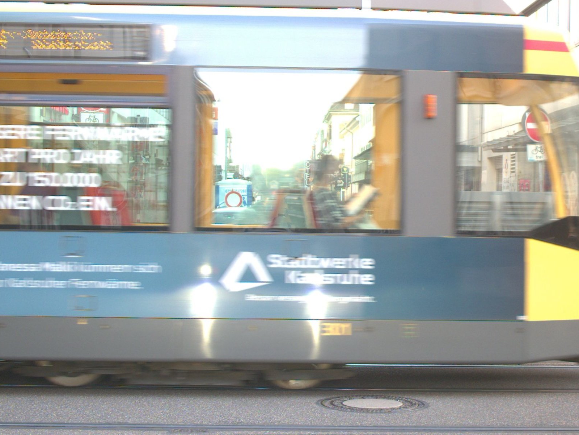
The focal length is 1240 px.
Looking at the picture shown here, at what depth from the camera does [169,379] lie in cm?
991

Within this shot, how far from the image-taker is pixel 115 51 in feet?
31.2

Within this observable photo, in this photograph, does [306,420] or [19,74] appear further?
[19,74]

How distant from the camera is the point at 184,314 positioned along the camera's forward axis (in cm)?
945

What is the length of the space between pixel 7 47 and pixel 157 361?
8.67 ft

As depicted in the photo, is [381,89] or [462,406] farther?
[381,89]

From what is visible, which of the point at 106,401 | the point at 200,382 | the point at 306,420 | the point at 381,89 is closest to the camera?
the point at 306,420

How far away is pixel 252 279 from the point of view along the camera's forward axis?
31.1 feet

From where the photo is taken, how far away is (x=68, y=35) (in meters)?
9.51

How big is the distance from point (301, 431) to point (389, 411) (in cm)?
97

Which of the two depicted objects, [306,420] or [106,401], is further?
[106,401]

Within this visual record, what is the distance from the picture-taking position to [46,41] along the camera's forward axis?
31.2ft

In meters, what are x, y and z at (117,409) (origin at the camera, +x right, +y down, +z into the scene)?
(-1.25, 1.38, 9.01)

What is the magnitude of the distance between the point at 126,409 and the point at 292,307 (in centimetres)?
147

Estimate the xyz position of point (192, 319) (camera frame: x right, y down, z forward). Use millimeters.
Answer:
(-737, 769, 9469)

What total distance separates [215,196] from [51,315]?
5.01ft

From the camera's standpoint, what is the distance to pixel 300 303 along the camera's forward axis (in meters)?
9.47

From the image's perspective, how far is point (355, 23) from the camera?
31.1 ft

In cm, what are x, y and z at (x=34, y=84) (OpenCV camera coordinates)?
(-240, -124, 1170)

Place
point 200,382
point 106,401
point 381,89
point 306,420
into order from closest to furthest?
point 306,420 → point 106,401 → point 200,382 → point 381,89

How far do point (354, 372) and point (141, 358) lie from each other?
1.71m

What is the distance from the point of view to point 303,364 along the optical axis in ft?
31.2

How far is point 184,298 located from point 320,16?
2.38m
